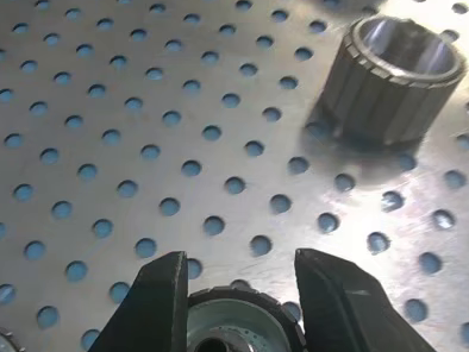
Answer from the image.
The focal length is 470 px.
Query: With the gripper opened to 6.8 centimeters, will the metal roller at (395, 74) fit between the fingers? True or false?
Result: True
